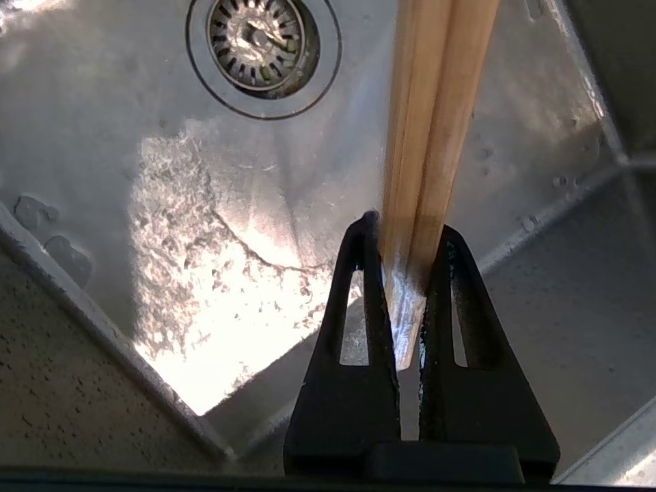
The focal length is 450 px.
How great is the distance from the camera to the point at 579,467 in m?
0.211

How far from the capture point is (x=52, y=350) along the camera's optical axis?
28.5 cm

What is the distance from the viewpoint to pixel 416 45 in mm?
76

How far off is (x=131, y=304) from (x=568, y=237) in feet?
1.192

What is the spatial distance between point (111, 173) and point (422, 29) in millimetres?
318

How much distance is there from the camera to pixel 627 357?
9.64 inches

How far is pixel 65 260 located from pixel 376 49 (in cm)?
29.3

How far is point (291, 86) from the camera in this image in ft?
1.170

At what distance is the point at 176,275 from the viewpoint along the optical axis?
360 millimetres

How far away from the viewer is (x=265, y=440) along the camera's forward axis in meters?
0.393

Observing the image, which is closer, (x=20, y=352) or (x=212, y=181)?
(x=20, y=352)

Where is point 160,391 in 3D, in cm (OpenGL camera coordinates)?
(-13.4, -11.8, -36.4)

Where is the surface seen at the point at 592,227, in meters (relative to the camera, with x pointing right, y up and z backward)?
(0.224, 0.015, -0.356)

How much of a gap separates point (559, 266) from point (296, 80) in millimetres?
258

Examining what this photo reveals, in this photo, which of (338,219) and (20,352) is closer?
(20,352)

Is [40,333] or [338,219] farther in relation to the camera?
[338,219]

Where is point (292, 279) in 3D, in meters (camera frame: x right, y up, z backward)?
(-0.029, -0.028, -0.382)

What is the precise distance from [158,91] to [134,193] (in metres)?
0.077

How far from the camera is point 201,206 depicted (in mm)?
356

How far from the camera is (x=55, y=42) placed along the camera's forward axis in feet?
1.053

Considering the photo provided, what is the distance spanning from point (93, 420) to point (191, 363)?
0.103 meters
